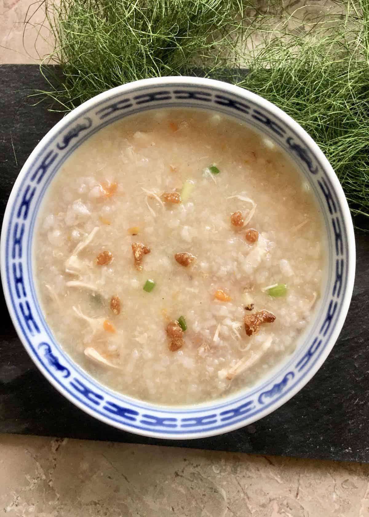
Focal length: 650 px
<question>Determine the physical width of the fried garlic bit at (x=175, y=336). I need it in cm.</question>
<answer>about 0.6 cm</answer>
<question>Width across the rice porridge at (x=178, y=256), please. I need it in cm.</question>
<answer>about 12.6 cm</answer>
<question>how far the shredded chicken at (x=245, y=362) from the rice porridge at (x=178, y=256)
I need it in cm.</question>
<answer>about 5.4 cm</answer>
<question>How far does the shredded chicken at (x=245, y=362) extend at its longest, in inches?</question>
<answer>about 1.1 in</answer>
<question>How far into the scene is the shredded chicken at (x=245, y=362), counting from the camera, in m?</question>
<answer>about 0.279 m</answer>
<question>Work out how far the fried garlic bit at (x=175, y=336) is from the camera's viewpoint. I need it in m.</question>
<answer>about 0.277 m</answer>
